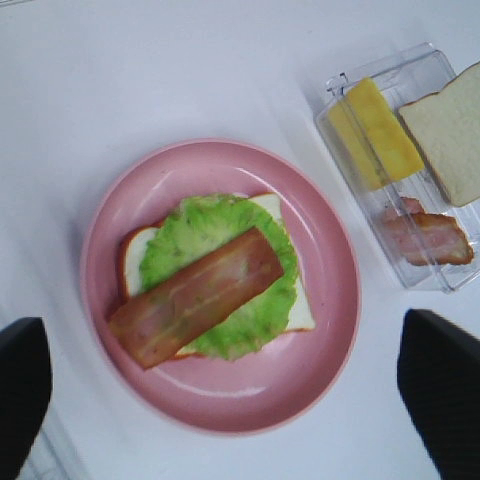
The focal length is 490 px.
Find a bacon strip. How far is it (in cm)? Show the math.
Location: (199, 295)
Edge pixels: (123, 348), (268, 242)
Apparent size = sqrt((268 - 123)**2 + (348 - 242)**2) = 180 px
Real size ~ 12.3 cm
Distance = focal length * real size / apparent size = 490 * 12.3 / 180 = 33.5 cm
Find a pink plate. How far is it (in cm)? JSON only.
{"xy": [205, 410], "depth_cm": 33.6}
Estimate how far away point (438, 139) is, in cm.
45.8
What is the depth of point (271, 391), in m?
0.359
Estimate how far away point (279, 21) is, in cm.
45.8
